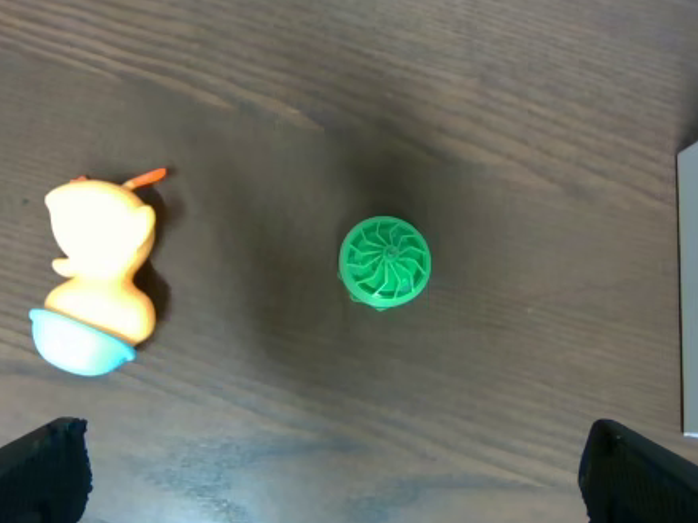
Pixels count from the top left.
Prompt: Depth estimate for the green round toy at (385, 253), please.
Response: 28.6 cm

Prompt: Do you know how wide the green round toy at (385, 253) is?
Response: 5.0 cm

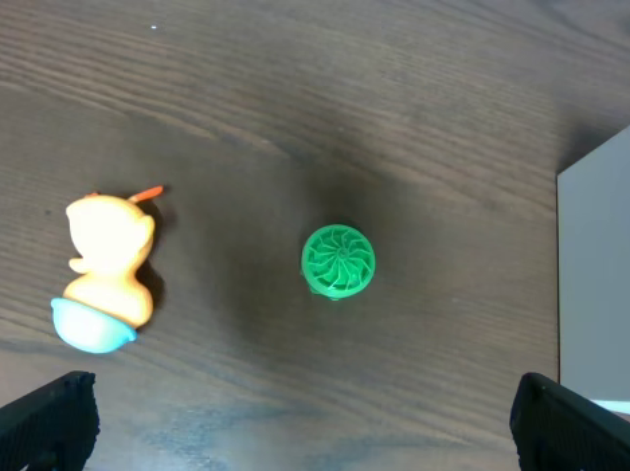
Prompt: Depth estimate for the yellow toy at (102, 309), please.
Response: 26.2 cm

